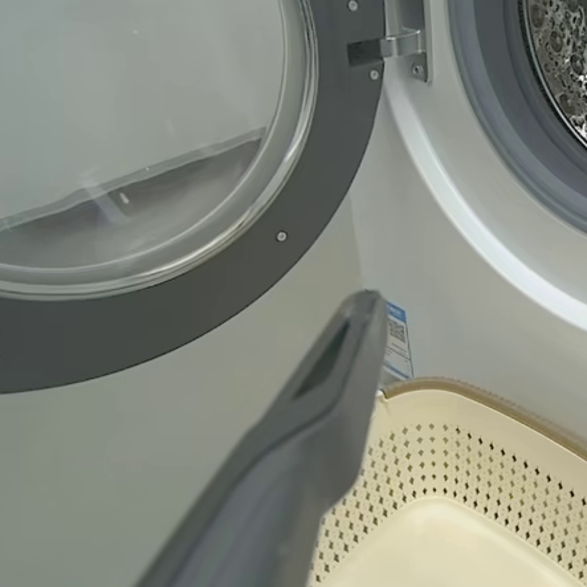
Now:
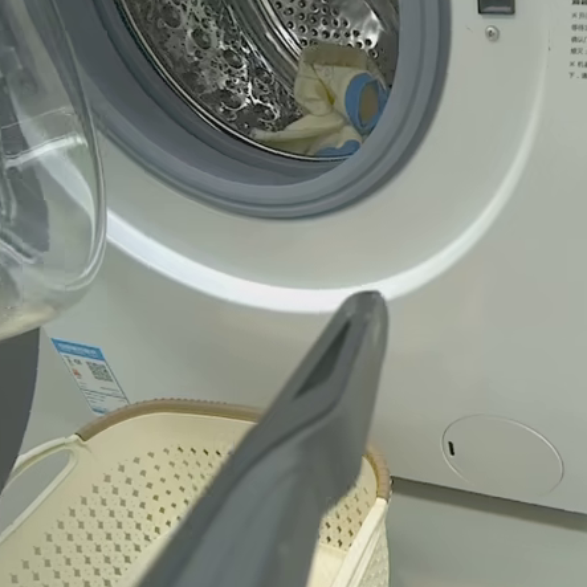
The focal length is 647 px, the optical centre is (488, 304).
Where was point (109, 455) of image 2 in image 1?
[400, 416]
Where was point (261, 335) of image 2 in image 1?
[565, 352]
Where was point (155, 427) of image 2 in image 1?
[445, 404]
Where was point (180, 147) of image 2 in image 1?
[546, 155]
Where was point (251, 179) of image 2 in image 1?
out of view
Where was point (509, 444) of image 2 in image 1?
out of view
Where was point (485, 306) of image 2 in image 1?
out of view
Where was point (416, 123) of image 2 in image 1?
out of view
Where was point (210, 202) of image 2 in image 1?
[563, 215]
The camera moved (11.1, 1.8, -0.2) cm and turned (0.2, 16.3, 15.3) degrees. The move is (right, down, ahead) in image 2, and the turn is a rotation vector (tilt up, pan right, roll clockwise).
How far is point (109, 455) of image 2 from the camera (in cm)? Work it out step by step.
In image 1: (400, 416)
Lens distortion: small
Corrected for the turn = (400, 416) rotated by (-0.2, -16.3, -15.3) degrees = (239, 474)
Parallax in x = 239 - 109 = 130 px
Pixels from centre = 239 - 488 = -249 px
Depth = (focal length * move right - pixels from centre * move ahead) / parallax = (647 * 11.1 - (-249) * (-0.2)) / 130 = (7181.7 - 49.8) / 130 = 7131.9 / 130 = 54.9 cm
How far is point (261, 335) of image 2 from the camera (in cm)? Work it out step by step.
In image 1: (565, 352)
Lens distortion: small
Corrected for the turn = (565, 352) rotated by (-0.2, -16.3, -15.3) degrees = (392, 357)
Parallax in x = 392 - 261 = 131 px
Pixels from centre = 392 - 488 = -96 px
Depth = (focal length * move right - pixels from centre * move ahead) / parallax = (647 * 11.1 - (-96) * (-0.2)) / 131 = (7181.7 - 19.2) / 131 = 7162.5 / 131 = 54.7 cm
